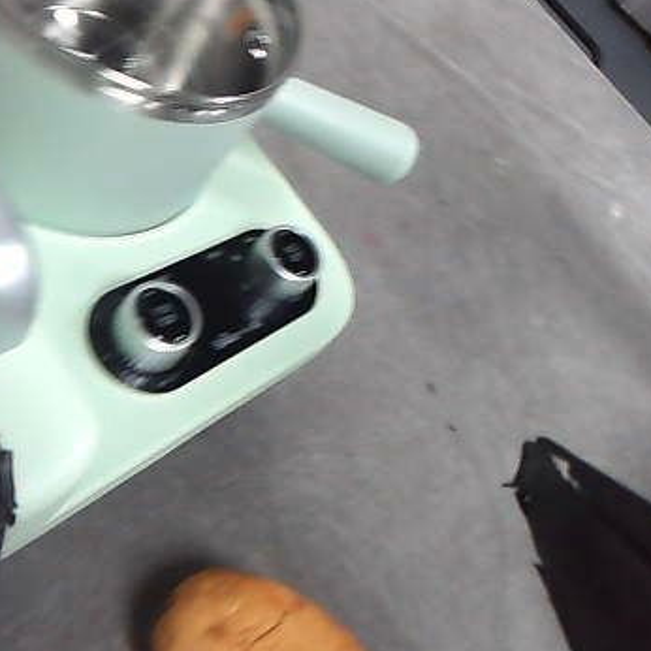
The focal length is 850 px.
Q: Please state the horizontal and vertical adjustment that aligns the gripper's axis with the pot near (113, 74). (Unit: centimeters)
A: 5.6 cm left, 2.8 cm up
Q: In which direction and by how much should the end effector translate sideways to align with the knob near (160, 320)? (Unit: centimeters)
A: 4.5 cm left
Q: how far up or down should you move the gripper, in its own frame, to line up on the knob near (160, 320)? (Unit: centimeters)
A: 7.1 cm down
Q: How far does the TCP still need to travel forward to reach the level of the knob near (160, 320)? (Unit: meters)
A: 0.210 m
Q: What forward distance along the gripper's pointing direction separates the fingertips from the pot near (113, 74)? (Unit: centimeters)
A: 20.3 cm
